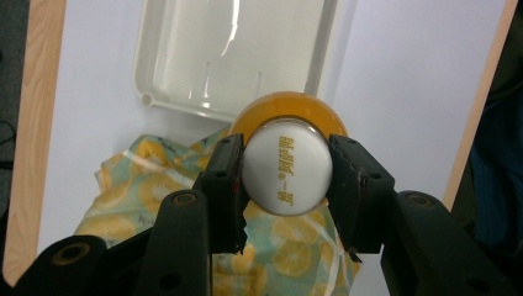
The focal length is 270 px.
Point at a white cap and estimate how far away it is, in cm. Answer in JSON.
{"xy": [288, 163], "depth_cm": 9.2}
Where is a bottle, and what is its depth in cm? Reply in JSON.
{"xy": [288, 122], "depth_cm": 9.3}
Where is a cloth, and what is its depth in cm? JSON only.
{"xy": [295, 262], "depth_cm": 29.5}
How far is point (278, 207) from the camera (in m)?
0.10
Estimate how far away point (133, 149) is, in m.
0.29
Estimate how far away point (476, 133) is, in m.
0.37
